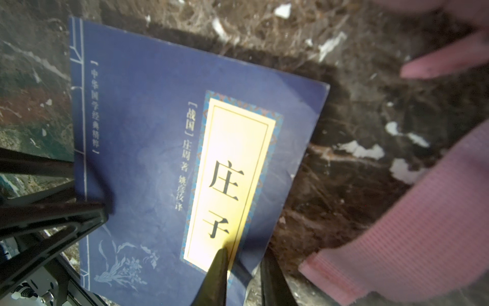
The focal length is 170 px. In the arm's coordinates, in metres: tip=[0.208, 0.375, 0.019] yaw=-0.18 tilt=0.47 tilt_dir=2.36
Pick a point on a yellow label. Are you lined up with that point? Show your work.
Yellow label: at (238, 132)
Going straight down, the gripper lands at: (240, 257)
Gap right in the image: about 0.003 m
Gap up in the image: about 0.064 m
Image right, in the arm's axes = (cos(yaw), sin(yaw)) = (cos(-0.18), sin(-0.18)) = (0.984, -0.179)
Image up, in the arm's axes = (-sin(yaw), cos(yaw)) = (0.179, 0.984)
Move = gap right * image right + gap up * image up = 0.003 * (0.984, -0.179) + 0.064 * (0.179, 0.984) = (0.014, 0.062) m
Goal = tip + move = (0.208, 0.375) + (0.014, 0.062) = (0.222, 0.437) m
Distance to move = sqrt(0.014^2 + 0.062^2) = 0.064 m
Lined up (within 0.02 m)? 0.064 >= 0.02, so no
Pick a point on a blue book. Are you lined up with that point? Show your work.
Blue book: at (194, 124)
Going straight down, the gripper lands at: (240, 257)
Gap right in the image: about -0.018 m
Gap up in the image: about 0.067 m
Image right, in the arm's axes = (cos(yaw), sin(yaw)) = (cos(-0.18), sin(-0.18)) = (0.984, -0.179)
Image up, in the arm's axes = (-sin(yaw), cos(yaw)) = (0.179, 0.984)
Move = gap right * image right + gap up * image up = -0.018 * (0.984, -0.179) + 0.067 * (0.179, 0.984) = (-0.006, 0.069) m
Goal = tip + move = (0.208, 0.375) + (-0.006, 0.069) = (0.202, 0.444) m
Distance to move = sqrt((-0.006)^2 + 0.069^2) = 0.069 m
Lined up (within 0.02 m)? 0.069 >= 0.02, so no
